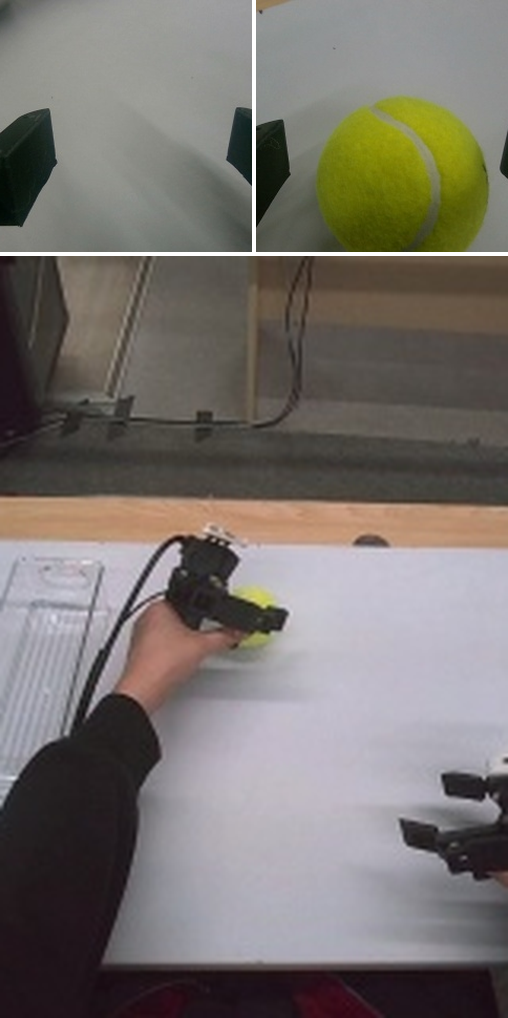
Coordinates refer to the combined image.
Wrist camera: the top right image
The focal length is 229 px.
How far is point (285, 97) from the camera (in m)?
0.137
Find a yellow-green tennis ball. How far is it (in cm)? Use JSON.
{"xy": [402, 175], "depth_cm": 6.6}
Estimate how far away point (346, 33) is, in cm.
16.7
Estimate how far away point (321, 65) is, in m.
0.151
